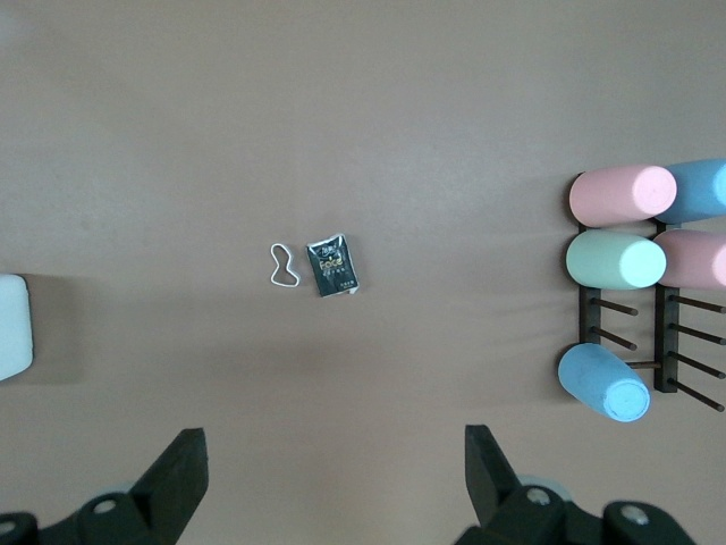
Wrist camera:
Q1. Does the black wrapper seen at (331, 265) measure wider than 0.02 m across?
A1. Yes.

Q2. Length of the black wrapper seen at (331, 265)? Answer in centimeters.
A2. It measures roughly 7.4 cm.

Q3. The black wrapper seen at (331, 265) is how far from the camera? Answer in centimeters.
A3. Somewhere near 58.1 cm.

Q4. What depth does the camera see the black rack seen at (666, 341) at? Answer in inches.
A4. 23.6 in, roughly.

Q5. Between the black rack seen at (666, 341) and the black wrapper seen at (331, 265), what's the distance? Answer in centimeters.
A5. Approximately 47.2 cm.

